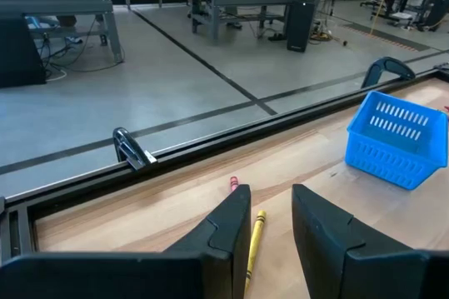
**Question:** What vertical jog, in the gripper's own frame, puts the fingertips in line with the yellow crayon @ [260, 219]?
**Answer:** 10.5 cm down

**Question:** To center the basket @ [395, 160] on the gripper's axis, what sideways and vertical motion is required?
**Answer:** 16.5 cm right, 6.5 cm down

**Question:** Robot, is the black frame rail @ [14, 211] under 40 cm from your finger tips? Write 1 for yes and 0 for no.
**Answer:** 1

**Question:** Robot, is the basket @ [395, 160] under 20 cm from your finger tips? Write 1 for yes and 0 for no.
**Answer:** 0

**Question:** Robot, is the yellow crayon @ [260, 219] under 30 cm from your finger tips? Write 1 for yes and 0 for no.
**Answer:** 1

